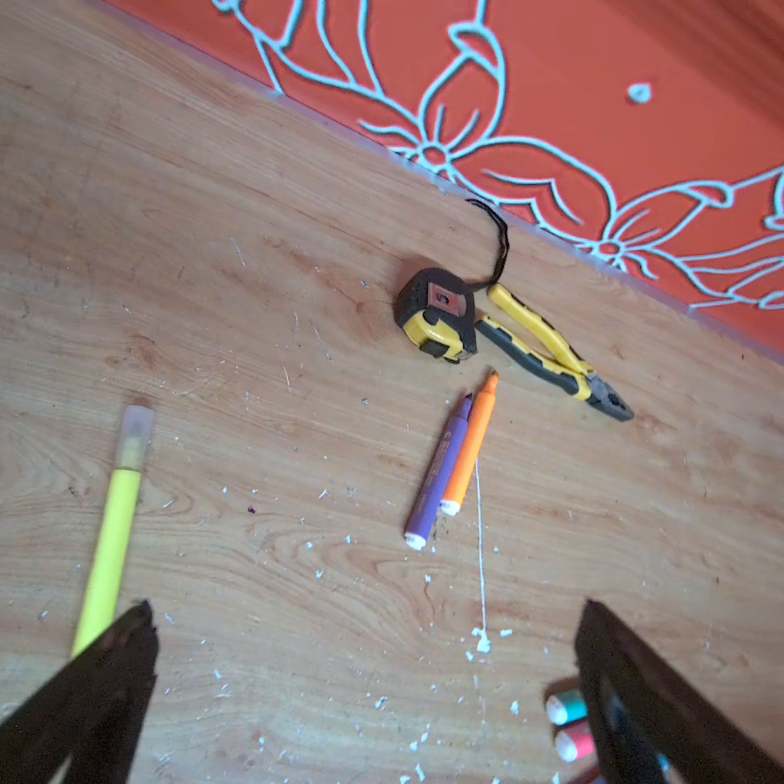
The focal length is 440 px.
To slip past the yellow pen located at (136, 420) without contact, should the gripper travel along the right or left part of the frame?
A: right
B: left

A: right

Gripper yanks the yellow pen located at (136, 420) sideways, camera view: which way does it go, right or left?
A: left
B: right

B: right

